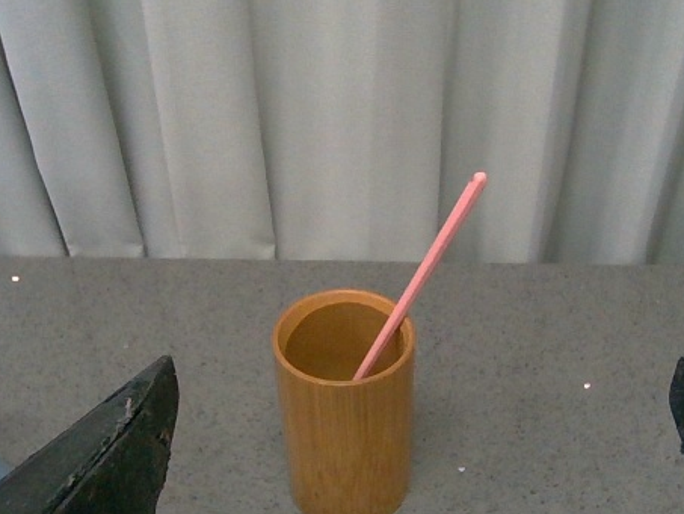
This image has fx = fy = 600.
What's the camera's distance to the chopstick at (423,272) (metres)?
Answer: 0.339 m
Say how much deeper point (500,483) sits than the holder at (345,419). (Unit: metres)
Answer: 0.078 m
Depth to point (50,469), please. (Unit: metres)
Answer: 0.074 m
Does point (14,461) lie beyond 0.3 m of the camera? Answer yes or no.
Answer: Yes
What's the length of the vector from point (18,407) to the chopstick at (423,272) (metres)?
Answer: 0.347 m
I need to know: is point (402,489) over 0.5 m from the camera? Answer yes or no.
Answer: No
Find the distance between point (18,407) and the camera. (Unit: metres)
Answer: 0.479 m
